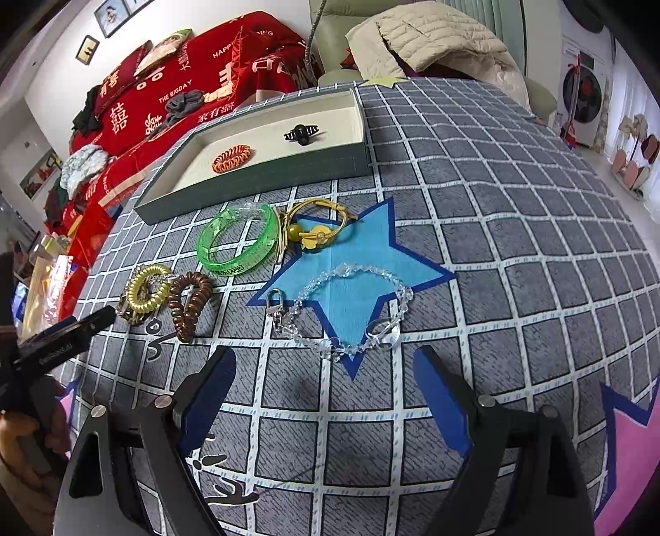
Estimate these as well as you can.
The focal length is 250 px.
### Distance from camera: which is greater, the grey checked cloth seen at (474,197) or the green-walled tray seen at (264,172)?
the green-walled tray

### depth from camera for the light-blue star seen at (354,259)
(Unit: centimeters)
17.0 cm

### Could you check if the point at (312,483) is closer to the camera than 24 cm? Write 1 for yes and 0 for no.
1

### In terms of distance to the camera, which is greater: the point at (387,218) or the point at (469,362)?
the point at (387,218)

